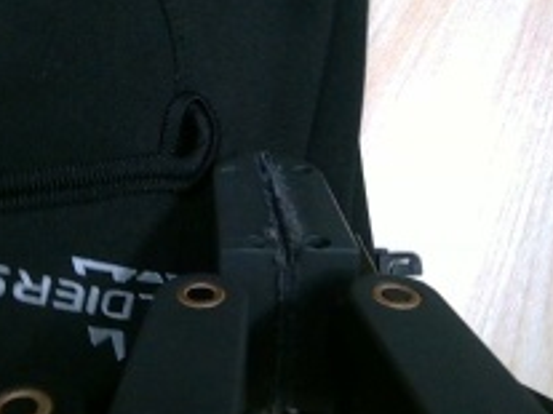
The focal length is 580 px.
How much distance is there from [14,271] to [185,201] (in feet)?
0.10

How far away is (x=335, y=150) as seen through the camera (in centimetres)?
11.9

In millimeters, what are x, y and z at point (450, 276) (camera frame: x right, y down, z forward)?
(39, 16, 139)

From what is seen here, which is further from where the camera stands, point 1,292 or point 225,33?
point 225,33

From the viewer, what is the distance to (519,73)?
15.7 cm

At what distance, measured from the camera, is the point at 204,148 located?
106 millimetres

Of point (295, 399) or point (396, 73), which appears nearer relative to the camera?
point (295, 399)

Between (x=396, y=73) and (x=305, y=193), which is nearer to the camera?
(x=305, y=193)

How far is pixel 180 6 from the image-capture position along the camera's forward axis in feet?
0.38

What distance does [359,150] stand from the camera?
0.430ft

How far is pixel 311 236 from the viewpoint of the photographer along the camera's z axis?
0.272ft

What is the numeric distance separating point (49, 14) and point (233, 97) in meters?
0.04

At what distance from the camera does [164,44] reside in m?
0.11

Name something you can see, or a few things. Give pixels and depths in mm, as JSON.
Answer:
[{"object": "glove", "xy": [30, 46], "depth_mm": 99}]

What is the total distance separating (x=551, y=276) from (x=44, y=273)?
0.384 feet

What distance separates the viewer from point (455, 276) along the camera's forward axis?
14.0cm

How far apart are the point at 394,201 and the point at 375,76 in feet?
0.10

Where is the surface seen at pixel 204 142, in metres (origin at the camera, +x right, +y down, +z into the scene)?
(-0.014, -0.012, 0.106)
